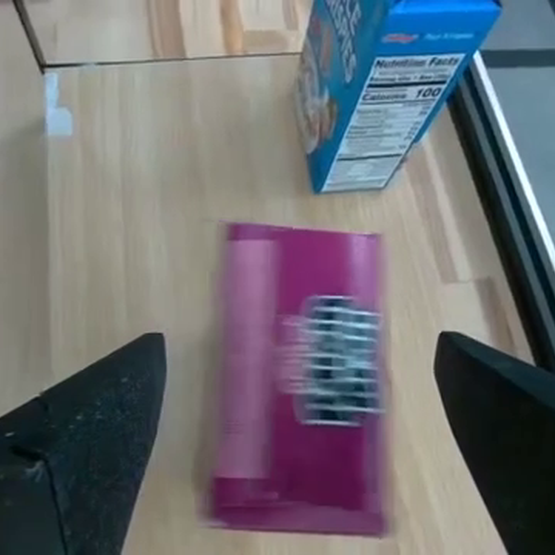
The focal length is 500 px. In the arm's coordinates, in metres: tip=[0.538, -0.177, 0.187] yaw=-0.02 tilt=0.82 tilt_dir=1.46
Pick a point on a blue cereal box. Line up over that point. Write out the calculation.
Blue cereal box: at (389, 48)
Spot straight below the gripper: (254, 453)
Offset right in the picture ≈ 0.035 m
Offset up in the picture ≈ 0.121 m
Picture right, in the arm's axes = (cos(yaw), sin(yaw)) = (cos(-0.02), sin(-0.02)) = (1.000, -0.020)
Picture up, in the arm's axes = (-sin(yaw), cos(yaw)) = (0.020, 1.000)
Move = offset right × picture right + offset up × picture up = 0.035 × (1.000, -0.020) + 0.121 × (0.020, 1.000) = (0.037, 0.120) m
Target = tip + move = (0.538, -0.177) + (0.037, 0.120) = (0.575, -0.057) m
Length of the move = √(0.037² + 0.120²) = 0.126 m
Lined up before the move (within 0.02 m)? 0.126 ≥ 0.02, so no
